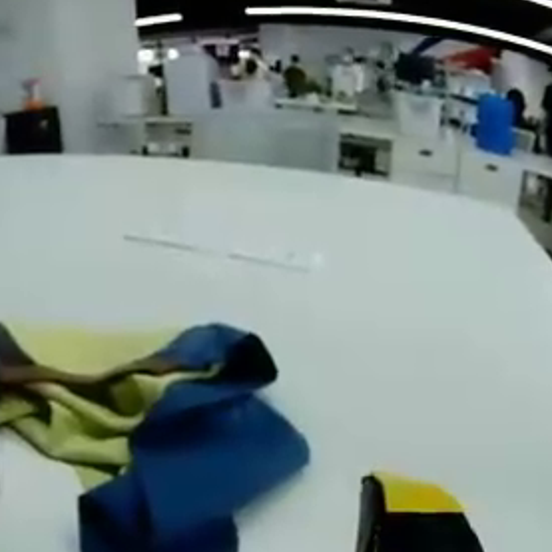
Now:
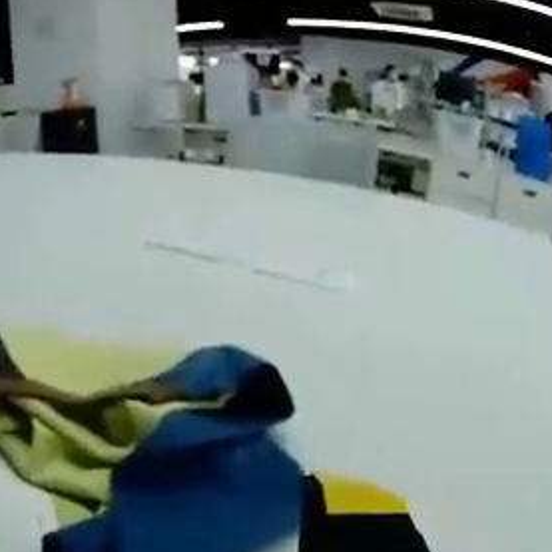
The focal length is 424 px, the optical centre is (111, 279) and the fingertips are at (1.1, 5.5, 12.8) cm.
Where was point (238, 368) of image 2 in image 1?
[226, 341]
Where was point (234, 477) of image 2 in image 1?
[231, 432]
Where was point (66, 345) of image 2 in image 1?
[73, 333]
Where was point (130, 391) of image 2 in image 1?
[135, 367]
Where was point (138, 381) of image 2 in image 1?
[139, 359]
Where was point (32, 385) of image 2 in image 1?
[46, 371]
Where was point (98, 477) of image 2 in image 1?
[116, 444]
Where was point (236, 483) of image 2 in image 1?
[234, 437]
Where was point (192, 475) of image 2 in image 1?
[195, 434]
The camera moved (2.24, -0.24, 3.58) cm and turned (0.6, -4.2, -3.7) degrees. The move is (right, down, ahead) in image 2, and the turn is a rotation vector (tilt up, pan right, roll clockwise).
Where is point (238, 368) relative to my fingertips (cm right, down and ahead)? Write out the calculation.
Match in image 1: (226, 341)
Lens distortion: too large to triangulate
Depth ≈ 26.3 cm
Right of the camera ≈ 8.2 cm
Down from the camera ≈ 5.8 cm
Offset = (right, down, depth) − fingertips = (8.2, 5.8, 26.3) − (1.1, 5.5, 12.8) = (7.1, 0.3, 13.5) cm
Between the fingers? no
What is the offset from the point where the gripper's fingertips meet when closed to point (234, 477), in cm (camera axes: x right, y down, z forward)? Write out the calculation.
Match in image 1: (231, 432)
Lens distortion: too large to triangulate
Depth ≈ 21.2 cm
Right of the camera ≈ 6.8 cm
Down from the camera ≈ 11.1 cm
Offset = (right, down, depth) − fingertips = (6.8, 11.1, 21.2) − (1.1, 5.5, 12.8) = (5.7, 5.6, 8.4) cm
Between the fingers? no
